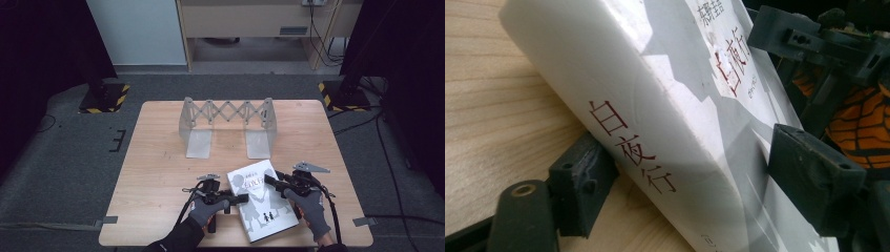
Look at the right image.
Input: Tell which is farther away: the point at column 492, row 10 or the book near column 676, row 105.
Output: the point at column 492, row 10
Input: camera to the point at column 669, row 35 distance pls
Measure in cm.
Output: 6.8 cm
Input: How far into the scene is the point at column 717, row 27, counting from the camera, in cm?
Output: 10.0 cm
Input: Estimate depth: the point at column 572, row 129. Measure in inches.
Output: 4.1 in
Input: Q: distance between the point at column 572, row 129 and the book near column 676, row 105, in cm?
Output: 6.2 cm
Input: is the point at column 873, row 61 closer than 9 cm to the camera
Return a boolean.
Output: false
